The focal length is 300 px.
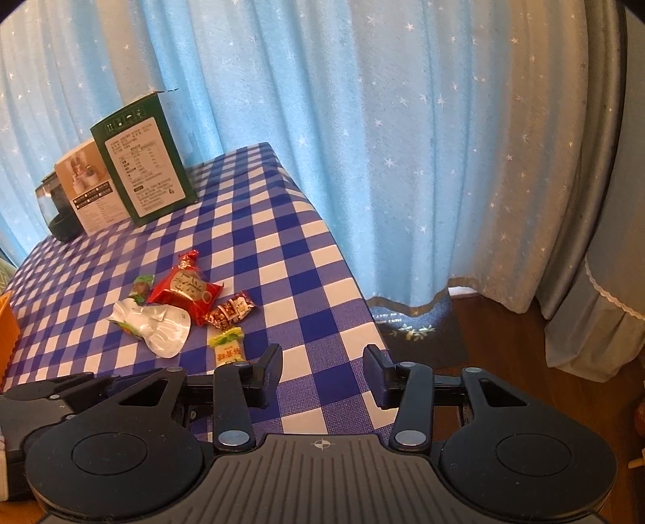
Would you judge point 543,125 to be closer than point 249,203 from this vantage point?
No

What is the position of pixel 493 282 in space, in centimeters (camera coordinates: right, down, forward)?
(67.9, 1.6, 105.9)

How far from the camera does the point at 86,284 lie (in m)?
0.362

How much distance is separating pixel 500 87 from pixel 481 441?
2.934 ft

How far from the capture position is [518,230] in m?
0.865

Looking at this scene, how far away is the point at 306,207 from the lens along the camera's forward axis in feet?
1.251

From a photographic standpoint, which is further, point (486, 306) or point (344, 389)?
point (486, 306)

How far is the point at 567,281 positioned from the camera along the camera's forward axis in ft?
2.680

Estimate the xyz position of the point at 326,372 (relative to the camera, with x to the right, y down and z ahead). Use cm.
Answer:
(0.3, 6.7, 20.8)

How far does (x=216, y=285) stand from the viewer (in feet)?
0.956

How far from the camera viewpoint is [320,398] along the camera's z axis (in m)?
0.194

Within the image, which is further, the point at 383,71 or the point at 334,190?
the point at 334,190

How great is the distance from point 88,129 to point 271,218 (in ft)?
2.521

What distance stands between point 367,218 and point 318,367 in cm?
71.0

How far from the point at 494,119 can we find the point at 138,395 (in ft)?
3.051

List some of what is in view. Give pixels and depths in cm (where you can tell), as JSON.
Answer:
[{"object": "yellow candy", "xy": [227, 349], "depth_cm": 22.6}, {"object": "dark glass pot", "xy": [55, 210]}]

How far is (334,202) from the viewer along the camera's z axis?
0.844 metres

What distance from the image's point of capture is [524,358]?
912mm
